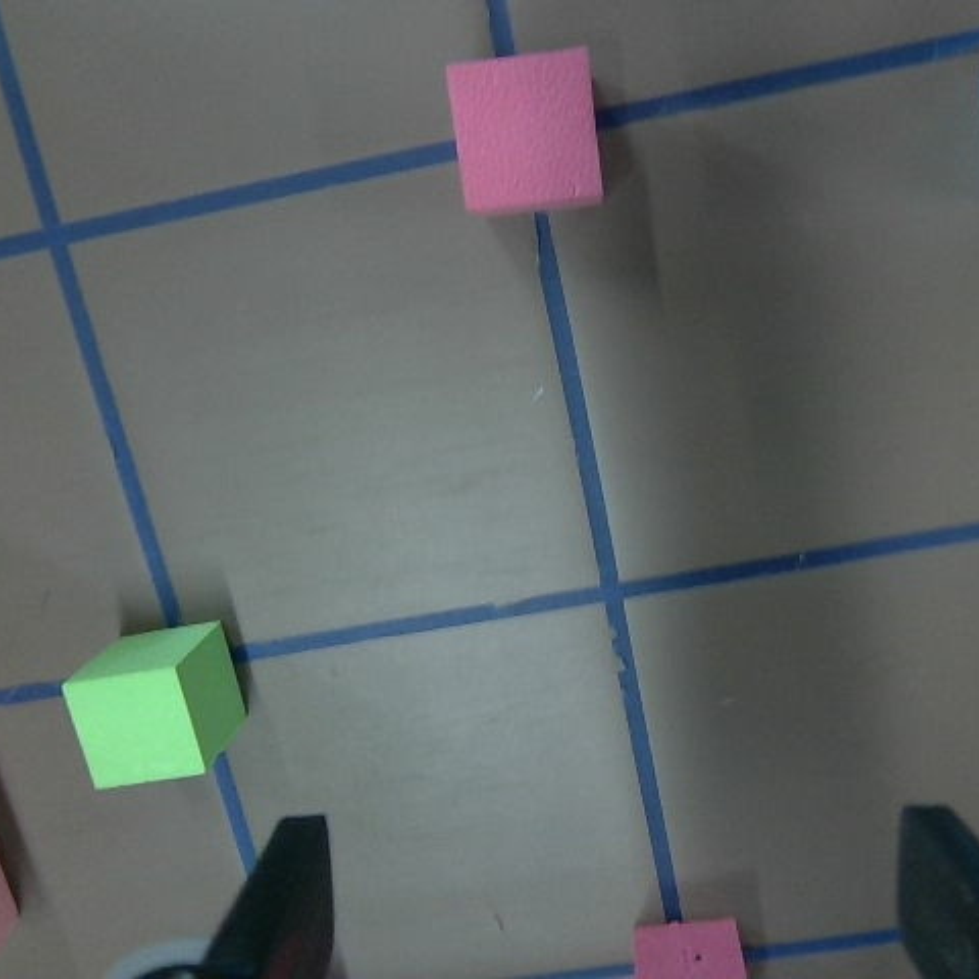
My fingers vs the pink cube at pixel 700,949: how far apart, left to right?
0.077 m right.

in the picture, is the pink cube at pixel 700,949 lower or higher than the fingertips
Lower.

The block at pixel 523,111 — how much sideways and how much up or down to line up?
0.020 m left, 0.189 m up.

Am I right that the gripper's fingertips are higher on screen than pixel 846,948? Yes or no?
Yes.

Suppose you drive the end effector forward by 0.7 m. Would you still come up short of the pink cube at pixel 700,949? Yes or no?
No.

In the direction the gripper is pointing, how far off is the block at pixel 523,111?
About 0.256 m.

